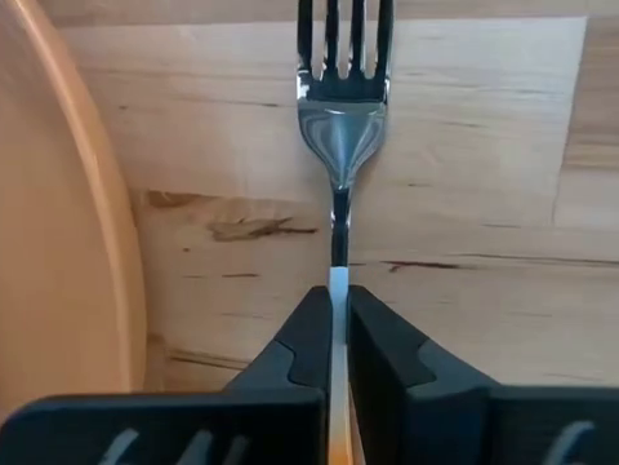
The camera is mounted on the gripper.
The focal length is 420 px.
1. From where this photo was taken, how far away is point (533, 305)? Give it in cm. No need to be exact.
Roughly 10 cm from the viewpoint.
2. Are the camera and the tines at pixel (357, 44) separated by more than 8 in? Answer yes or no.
No.
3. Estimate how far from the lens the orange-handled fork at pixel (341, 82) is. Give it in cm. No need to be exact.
It's roughly 10 cm from the lens.
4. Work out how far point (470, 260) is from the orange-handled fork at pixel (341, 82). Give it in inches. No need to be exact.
Roughly 2 in.
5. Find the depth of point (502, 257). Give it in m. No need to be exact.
Depth: 0.10 m.
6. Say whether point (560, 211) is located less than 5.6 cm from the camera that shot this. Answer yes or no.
No.
